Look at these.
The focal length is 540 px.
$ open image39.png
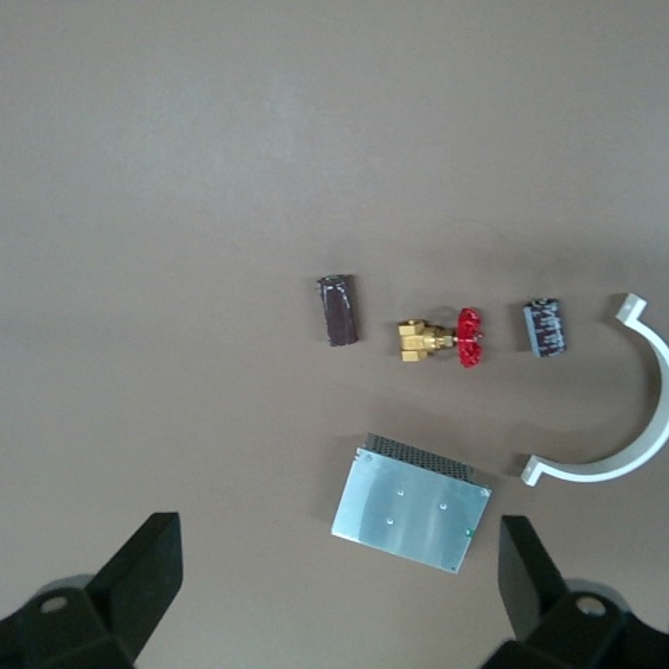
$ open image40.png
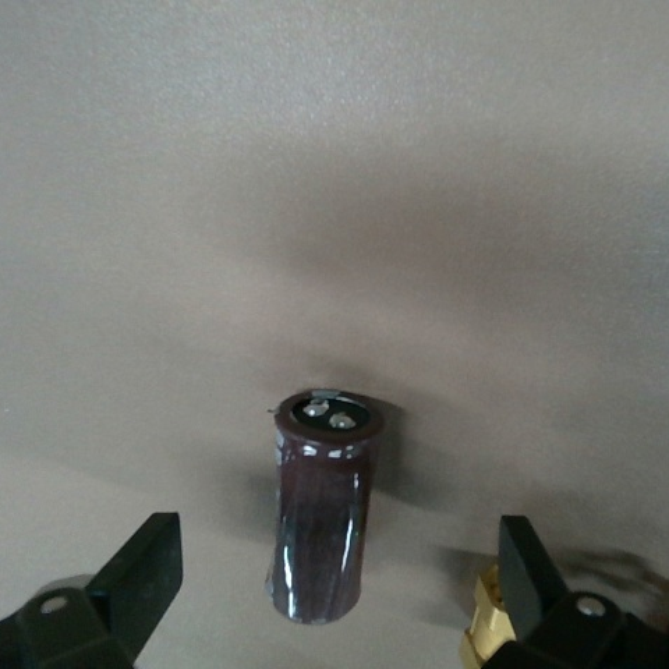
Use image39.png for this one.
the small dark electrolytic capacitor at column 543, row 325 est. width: 30 millimetres
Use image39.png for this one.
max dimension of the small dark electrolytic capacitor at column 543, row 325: 51 millimetres
